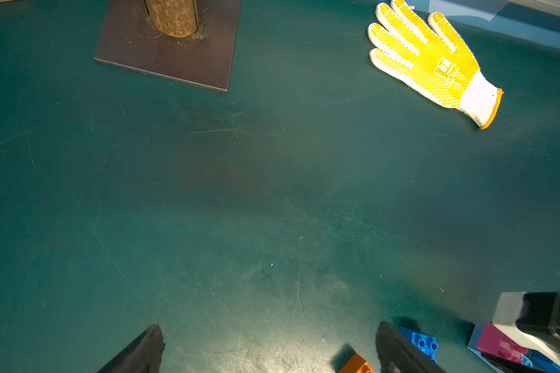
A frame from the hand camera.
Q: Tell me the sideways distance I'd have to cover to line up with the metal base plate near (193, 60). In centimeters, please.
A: 9.1 centimeters to the left
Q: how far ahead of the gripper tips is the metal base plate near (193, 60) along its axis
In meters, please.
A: 0.238 meters
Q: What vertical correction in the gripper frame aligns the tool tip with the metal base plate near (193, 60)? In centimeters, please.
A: 11.4 centimeters up
